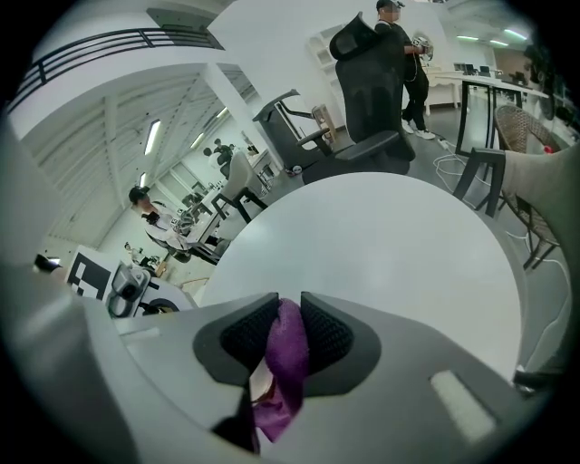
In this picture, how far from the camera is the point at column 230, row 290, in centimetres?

It's roughly 24.6 cm from the lens.

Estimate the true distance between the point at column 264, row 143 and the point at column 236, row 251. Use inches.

Around 100.2 in.

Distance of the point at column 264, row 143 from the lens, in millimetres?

Looks like 2279 mm.

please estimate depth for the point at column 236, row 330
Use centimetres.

Estimated at 6.1 cm.

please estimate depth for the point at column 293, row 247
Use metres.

Close to 0.231 m.

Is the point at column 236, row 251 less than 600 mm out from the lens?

yes

